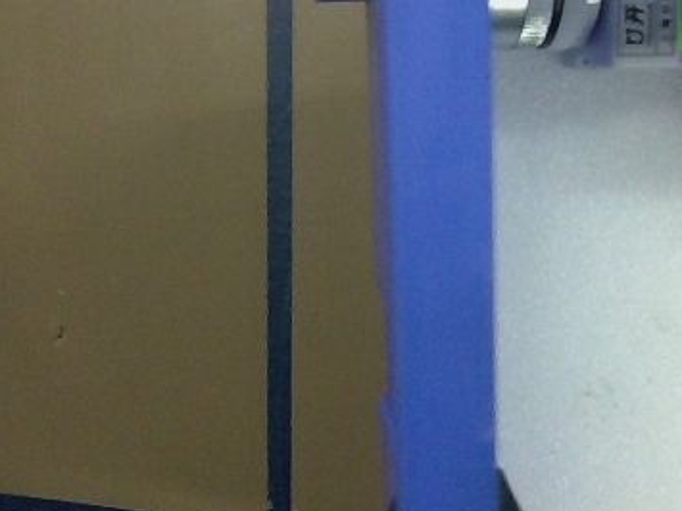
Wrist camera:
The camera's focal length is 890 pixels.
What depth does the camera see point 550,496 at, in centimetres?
The camera is 35.5 centimetres from point 550,496.
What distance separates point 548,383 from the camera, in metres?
Roughly 0.345 metres.
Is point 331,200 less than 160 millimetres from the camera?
no
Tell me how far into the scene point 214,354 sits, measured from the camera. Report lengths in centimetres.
That's 38.0 centimetres.
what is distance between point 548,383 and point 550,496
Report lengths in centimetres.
They're about 4.7 centimetres apart.
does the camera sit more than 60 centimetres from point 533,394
no
